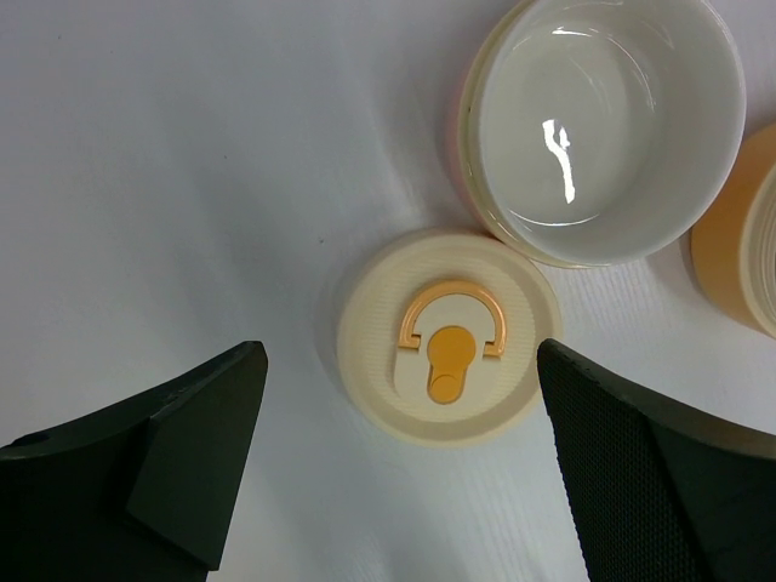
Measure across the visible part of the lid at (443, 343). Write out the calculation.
Real span ≈ 11.2 cm
Opposite edges: (412, 441), (479, 235)
Apparent span = √((479 - 412)² + (441 - 235)²) = 217 px
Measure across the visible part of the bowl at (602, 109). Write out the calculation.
Real span ≈ 11.2 cm
Opposite edges: (455, 133), (741, 133)
Apparent span = 741 - 455 = 286 px
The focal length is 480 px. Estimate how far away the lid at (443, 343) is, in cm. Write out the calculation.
Depth = focal length × real span / apparent span = 480 × 11.2 / 217 = 24.8 cm
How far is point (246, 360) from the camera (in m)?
0.133
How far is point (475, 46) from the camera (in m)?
0.218
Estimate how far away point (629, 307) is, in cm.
25.9
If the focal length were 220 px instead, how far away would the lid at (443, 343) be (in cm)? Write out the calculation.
Depth = focal length × real span / apparent span = 220 × 11.2 / 217 = 11.4 cm
